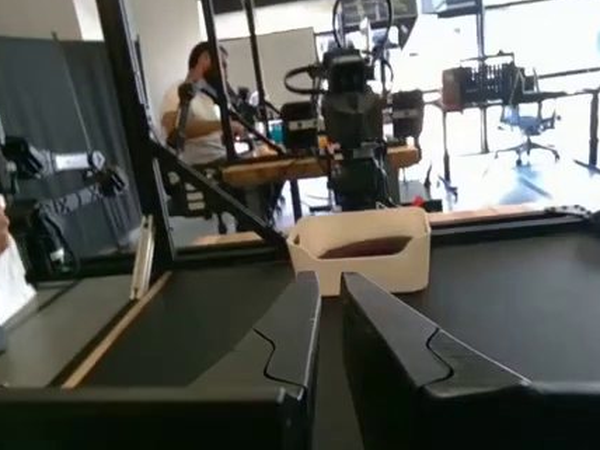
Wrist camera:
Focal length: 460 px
Is the point at (439, 348) at a shallower depth than the point at (525, 25)? Yes or no? Answer: yes
Estimate the camera's range to the point at (397, 279). [meters] Answer: That's 0.630 m.
Tell me if the point at (547, 397) is nearer to the camera than 0.05 m. Yes or no? Answer: yes
ok so the point at (475, 16) and the point at (136, 90), which one is further away from the camera in this shot Answer: I'd go with the point at (475, 16).
Tell me the distance from the viewpoint to the point at (100, 69). [meters] Answer: Its depth is about 3.772 m.
